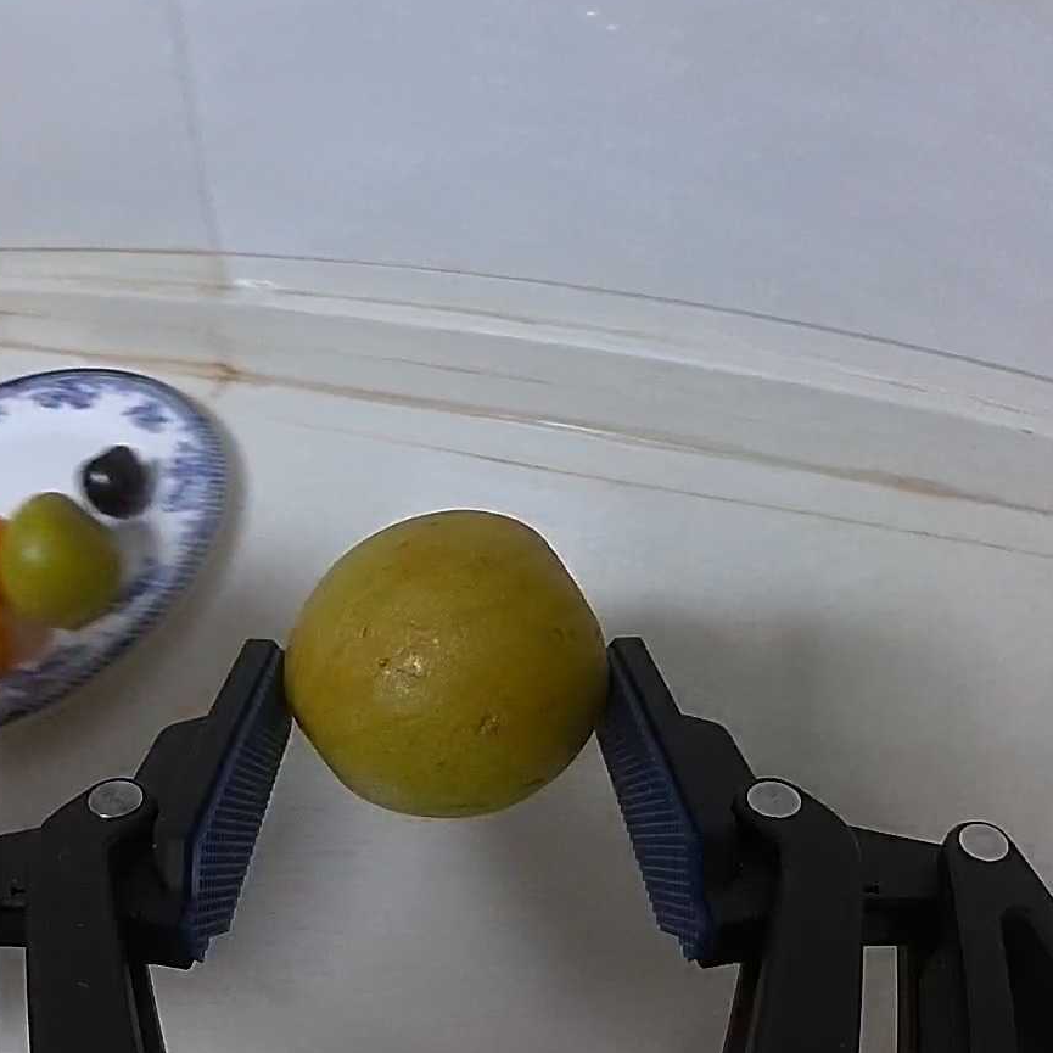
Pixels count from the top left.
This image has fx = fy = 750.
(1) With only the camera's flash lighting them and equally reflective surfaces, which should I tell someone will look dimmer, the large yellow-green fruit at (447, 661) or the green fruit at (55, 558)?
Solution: The green fruit.
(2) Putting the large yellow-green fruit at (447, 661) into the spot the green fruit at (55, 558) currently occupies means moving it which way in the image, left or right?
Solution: Left.
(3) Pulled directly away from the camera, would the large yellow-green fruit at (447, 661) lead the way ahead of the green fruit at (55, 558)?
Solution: No.
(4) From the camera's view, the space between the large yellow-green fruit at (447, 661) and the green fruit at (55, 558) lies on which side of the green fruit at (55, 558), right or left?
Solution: Right.
